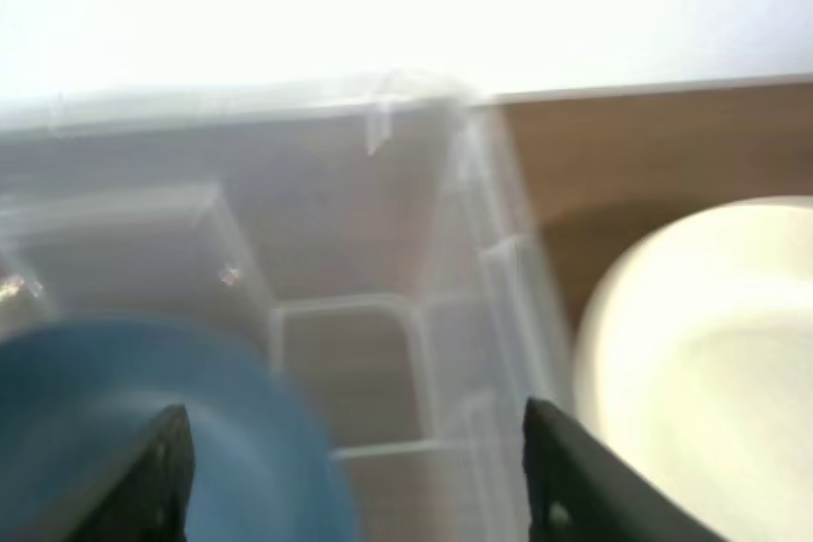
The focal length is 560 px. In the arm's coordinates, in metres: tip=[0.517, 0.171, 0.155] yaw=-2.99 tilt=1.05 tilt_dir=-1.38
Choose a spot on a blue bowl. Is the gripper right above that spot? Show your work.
Blue bowl: at (7, 429)
Spot straight below the gripper: below the picture
Gap right in the picture: about -0.137 m
Gap up in the picture: about 0.034 m
Picture right, in the arm's axes = (cos(yaw), sin(yaw)) = (cos(-2.99), sin(-2.99)) = (-0.989, -0.151)
Picture up, in the arm's axes = (-sin(yaw), cos(yaw)) = (0.151, -0.989)
Move = gap right * picture right + gap up * picture up = -0.137 * (-0.989, -0.151) + 0.034 * (0.151, -0.989) = (0.141, -0.013) m
New position = tip + move = (0.517, 0.171) + (0.141, -0.013) = (0.658, 0.158) m
Length of the move = sqrt(0.141^2 + (-0.013)^2) = 0.142 m
Lined up (within 0.02 m)? 0.142 >= 0.02, so no
